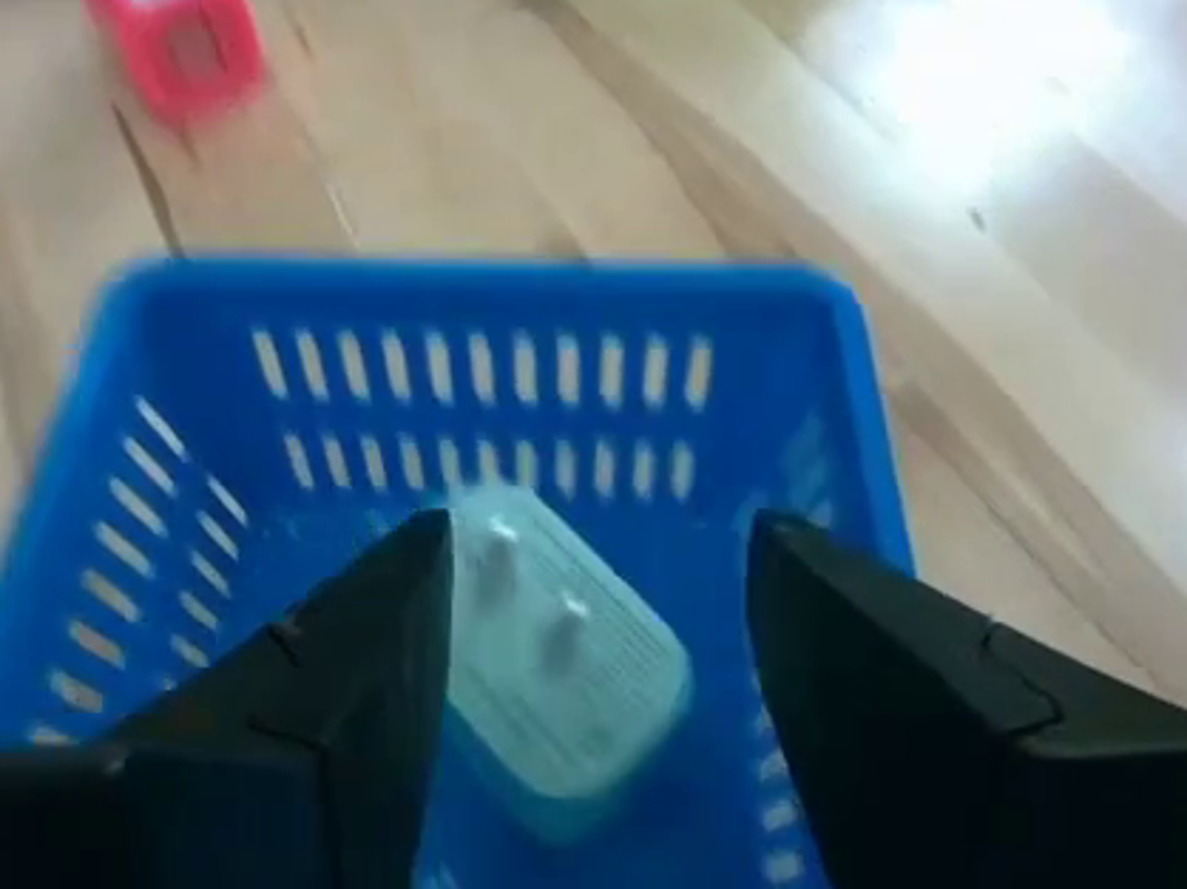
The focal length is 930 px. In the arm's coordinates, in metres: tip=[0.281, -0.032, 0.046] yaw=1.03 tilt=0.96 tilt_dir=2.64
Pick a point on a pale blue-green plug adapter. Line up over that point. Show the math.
Pale blue-green plug adapter: pixel (549, 660)
Spot straight below the gripper: (615, 619)
Error right in the picture ≈ -0.009 m
Error up in the picture ≈ -0.006 m
Picture right, in the arm's axes = (cos(yaw), sin(yaw)) = (cos(1.03), sin(1.03)) = (0.515, 0.857)
Picture up, in the arm's axes = (-sin(yaw), cos(yaw)) = (-0.857, 0.515)
Move = error right · picture right + error up · picture up = -0.009 · (0.515, 0.857) + (-0.006) · (-0.857, 0.515) = (0.001, -0.011) m
New position = tip + move = (0.281, -0.032) + (0.001, -0.011) = (0.282, -0.043) m
Length of the move = √(0.001² + (-0.011)²) = 0.011 m
Lined up to begin with (within 0.02 m)? 0.011 < 0.02, so yes
